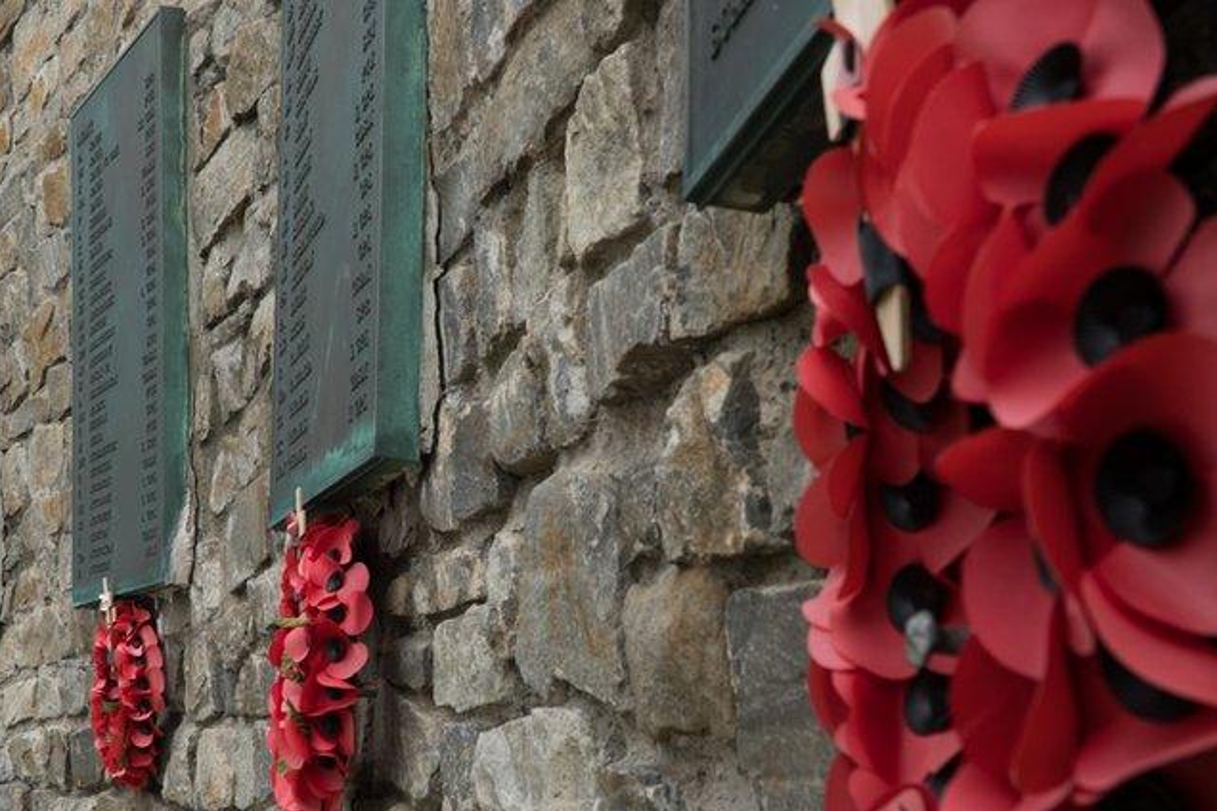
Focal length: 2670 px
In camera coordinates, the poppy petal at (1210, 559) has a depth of sixty-four centimetres.
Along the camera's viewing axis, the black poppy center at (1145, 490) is sixty-five centimetres out.
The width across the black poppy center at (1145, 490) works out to three centimetres.
